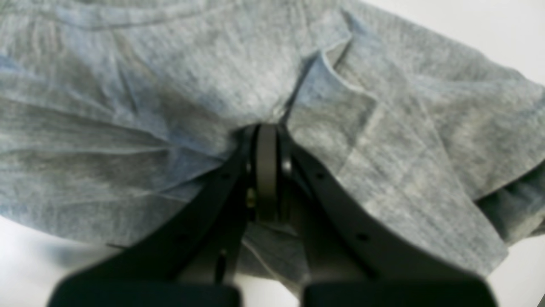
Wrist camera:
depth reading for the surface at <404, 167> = 4 inches.
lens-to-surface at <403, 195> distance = 4 inches.
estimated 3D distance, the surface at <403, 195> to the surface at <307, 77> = 3 inches.
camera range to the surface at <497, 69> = 5 inches.
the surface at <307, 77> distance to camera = 4 inches.
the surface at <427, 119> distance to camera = 4 inches.
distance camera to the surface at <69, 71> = 4 inches.
